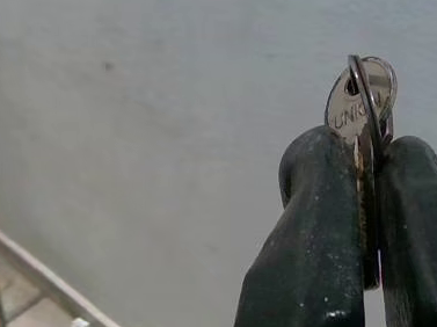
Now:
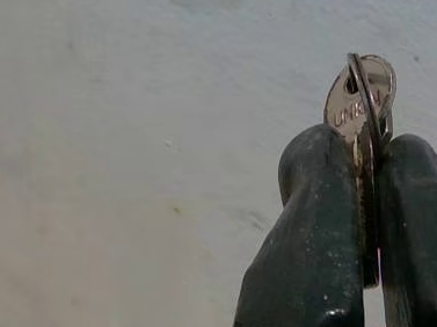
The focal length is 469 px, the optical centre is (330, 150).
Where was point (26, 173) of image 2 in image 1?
[185, 136]
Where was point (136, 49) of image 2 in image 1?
[307, 27]
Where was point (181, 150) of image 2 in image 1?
hidden
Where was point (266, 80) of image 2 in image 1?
[421, 49]
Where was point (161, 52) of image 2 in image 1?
[330, 29]
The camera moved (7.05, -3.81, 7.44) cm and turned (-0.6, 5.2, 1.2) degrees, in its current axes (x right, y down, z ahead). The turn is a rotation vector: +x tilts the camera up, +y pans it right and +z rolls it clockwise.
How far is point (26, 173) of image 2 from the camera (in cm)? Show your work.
Match in image 1: (185, 136)
Lens distortion: small
Without the rotation = (185, 136) rotated by (0.6, -5.2, -1.2) degrees = (137, 134)
Parallax in x = 137 - 26 = 111 px
Pixels from centre = 137 - 330 = -193 px
Depth = (focal length · move right - pixels from centre · move ahead) / parallax = (469 · 7.05 - (-193) · 7.44) / 111 = (3306.45 - (-1435.92)) / 111 = 4742.37 / 111 = 42.7 cm
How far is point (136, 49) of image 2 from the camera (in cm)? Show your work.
Match in image 1: (307, 27)
Lens distortion: small
Without the rotation = (307, 27) rotated by (0.6, -5.2, -1.2) degrees = (261, 22)
Parallax in x = 261 - 136 = 125 px
Pixels from centre = 261 - 330 = -69 px
Depth = (focal length · move right - pixels from centre · move ahead) / parallax = (469 · 7.05 - (-69) · 7.44) / 125 = (3306.45 - (-513.36)) / 125 = 3819.81 / 125 = 30.6 cm
